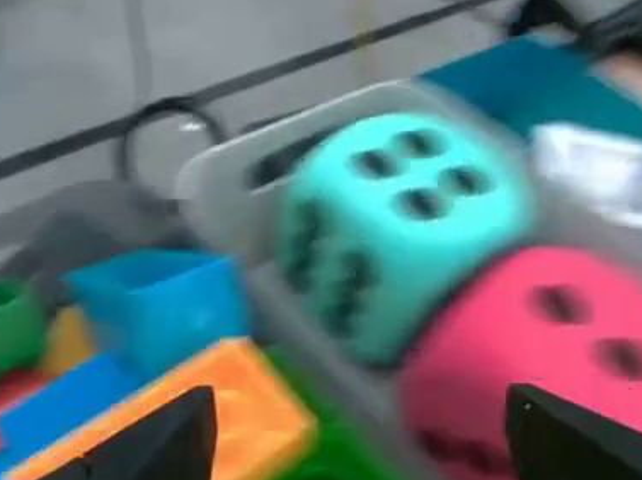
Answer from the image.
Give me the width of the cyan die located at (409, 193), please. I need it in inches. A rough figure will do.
about 4in
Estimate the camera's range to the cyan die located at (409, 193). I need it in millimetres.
about 209mm
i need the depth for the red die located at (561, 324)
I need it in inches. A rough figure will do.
about 7in
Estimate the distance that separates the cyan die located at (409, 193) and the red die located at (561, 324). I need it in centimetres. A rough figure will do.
about 7cm
